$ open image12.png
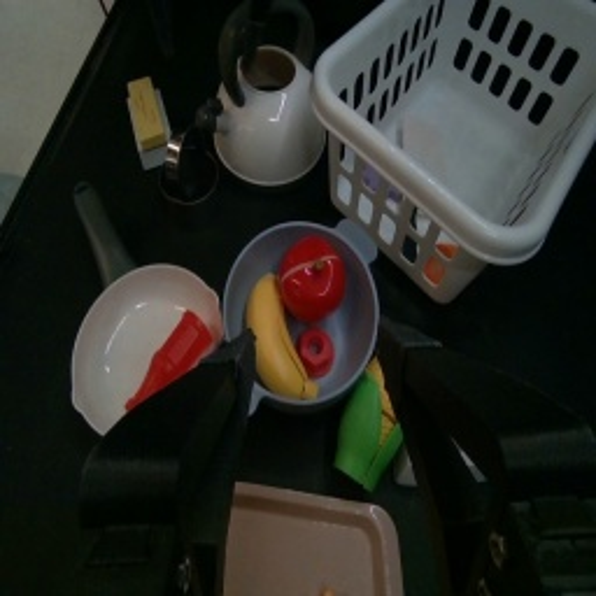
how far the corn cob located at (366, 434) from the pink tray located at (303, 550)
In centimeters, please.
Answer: Around 8.1 centimetres
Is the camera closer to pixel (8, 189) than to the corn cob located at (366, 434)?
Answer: No
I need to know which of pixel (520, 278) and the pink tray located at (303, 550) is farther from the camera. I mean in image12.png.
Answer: Pixel (520, 278)
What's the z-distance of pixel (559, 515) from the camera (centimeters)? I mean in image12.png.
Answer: Around 6.9 centimetres
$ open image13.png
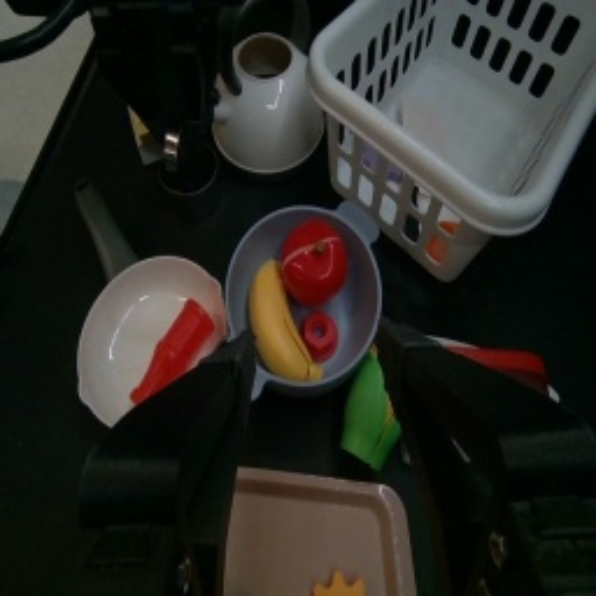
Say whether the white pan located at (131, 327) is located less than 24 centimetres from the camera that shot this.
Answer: No
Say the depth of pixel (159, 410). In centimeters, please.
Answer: Around 8.7 centimetres
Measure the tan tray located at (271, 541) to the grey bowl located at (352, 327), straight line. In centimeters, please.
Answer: Around 13.7 centimetres
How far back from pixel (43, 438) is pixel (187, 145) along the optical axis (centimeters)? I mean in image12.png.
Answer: Around 5.8 centimetres
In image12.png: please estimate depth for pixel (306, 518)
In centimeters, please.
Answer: Around 27.3 centimetres
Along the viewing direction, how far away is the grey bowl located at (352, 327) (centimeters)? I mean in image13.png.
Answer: Around 30.3 centimetres
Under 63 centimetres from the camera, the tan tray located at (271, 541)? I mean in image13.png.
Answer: Yes
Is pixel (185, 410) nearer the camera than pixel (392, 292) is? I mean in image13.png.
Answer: Yes
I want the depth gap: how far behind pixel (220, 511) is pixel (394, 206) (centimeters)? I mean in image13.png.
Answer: Around 25.3 centimetres
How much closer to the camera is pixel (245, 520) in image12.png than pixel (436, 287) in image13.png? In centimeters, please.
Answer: 7.9 centimetres
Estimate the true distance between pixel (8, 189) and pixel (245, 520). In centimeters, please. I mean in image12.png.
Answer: Around 41.2 centimetres
